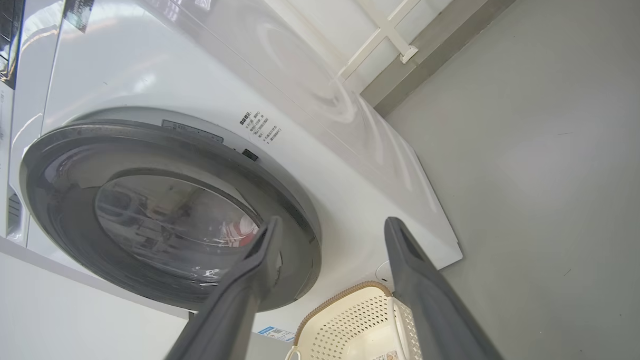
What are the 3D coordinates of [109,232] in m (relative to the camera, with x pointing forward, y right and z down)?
(0.465, -0.387, 0.097)

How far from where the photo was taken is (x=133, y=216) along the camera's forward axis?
19.78 inches

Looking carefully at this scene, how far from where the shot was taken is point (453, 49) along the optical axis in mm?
912

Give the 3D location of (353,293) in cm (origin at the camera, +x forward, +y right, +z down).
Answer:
(53.6, 7.1, 24.0)

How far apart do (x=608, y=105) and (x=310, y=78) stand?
0.56 m

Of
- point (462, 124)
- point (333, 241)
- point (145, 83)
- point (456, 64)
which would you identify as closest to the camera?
point (145, 83)

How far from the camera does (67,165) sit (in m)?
0.34

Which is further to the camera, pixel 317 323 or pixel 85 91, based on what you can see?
pixel 317 323

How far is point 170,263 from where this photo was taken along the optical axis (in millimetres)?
550

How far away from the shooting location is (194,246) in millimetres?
604

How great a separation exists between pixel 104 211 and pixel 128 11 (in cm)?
34.2

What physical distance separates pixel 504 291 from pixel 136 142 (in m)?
0.60

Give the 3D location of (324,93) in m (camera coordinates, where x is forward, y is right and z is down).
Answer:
(0.481, 0.009, -0.162)

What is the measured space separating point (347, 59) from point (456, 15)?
17.01 inches

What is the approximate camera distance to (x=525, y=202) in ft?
1.56

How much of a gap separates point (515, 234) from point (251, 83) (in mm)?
521

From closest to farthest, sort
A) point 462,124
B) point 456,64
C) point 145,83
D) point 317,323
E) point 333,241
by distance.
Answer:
1. point 145,83
2. point 333,241
3. point 317,323
4. point 462,124
5. point 456,64

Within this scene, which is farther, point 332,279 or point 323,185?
point 332,279

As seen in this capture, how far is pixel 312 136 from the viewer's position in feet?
1.12

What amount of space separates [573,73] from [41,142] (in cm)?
94.5

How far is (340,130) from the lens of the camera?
41.9 cm

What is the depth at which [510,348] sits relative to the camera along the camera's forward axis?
380mm

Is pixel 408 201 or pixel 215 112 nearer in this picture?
pixel 215 112
